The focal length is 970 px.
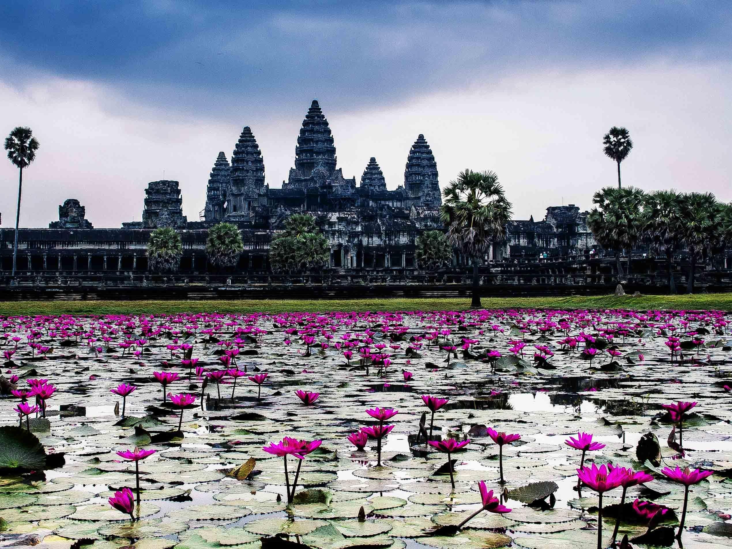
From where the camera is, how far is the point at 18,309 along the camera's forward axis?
3459 centimetres

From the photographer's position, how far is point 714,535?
4.19 meters

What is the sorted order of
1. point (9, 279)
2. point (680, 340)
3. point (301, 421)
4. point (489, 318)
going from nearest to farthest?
point (301, 421) → point (680, 340) → point (489, 318) → point (9, 279)

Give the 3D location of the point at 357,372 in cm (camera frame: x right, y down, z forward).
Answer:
(-10, 116, 1143)

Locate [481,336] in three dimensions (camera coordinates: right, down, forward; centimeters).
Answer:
(221, 119, 1875)

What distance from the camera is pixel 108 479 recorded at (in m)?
5.30

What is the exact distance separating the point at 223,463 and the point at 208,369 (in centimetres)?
556

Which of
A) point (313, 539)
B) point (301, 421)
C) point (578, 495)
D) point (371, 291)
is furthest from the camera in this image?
point (371, 291)

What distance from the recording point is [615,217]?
2430 inches

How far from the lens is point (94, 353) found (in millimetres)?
14220

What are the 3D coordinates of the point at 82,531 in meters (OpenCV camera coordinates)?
(-1.24, 1.12, 4.20)

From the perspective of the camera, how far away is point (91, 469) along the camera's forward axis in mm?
5453

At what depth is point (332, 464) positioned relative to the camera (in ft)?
18.8

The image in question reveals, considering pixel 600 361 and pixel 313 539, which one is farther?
pixel 600 361

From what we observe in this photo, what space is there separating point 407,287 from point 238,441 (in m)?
42.6

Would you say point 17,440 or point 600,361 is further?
point 600,361

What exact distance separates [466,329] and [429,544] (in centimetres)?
1746

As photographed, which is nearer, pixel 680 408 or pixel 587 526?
pixel 587 526

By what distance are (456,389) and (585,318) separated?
1621cm

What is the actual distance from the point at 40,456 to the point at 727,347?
11132 mm

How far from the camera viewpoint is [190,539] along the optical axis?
13.3ft

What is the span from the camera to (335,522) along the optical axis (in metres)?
4.36

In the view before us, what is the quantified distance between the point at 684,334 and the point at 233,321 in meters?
12.0
